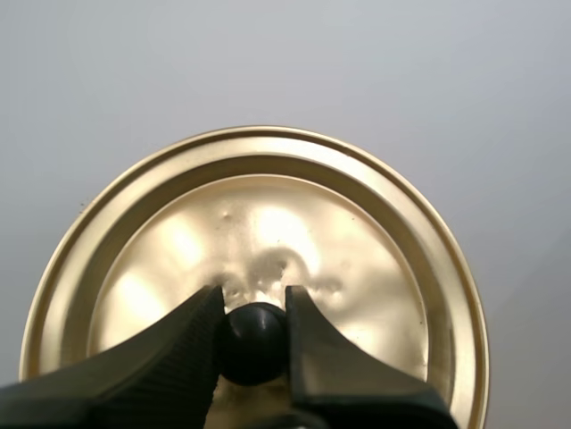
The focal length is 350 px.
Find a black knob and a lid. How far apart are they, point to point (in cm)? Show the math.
Black knob: at (259, 357), depth ≈ 11.2 cm
Lid: at (199, 234), depth ≈ 14.7 cm
Gap in the image plane ≈ 4.7 cm
Depth gap = 14.7 - 11.2 = 3.5 cm
Total distance = sqrt(gap in the image plane^2 + depth gap^2) = sqrt(4.7^2 + 3.5^2) = 5.9 cm
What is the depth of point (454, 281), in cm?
13.3
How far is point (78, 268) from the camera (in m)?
0.14
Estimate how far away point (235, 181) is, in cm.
15.2
